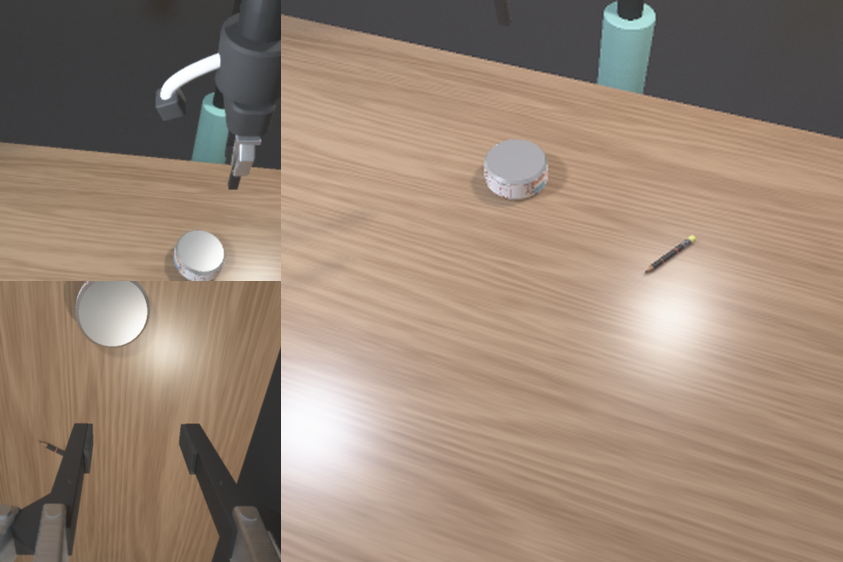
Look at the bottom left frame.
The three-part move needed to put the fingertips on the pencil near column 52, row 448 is 10.3cm left, 18.3cm down and 24.6cm forward.
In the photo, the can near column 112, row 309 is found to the left of the gripper.
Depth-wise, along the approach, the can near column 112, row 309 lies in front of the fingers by 21.0cm.
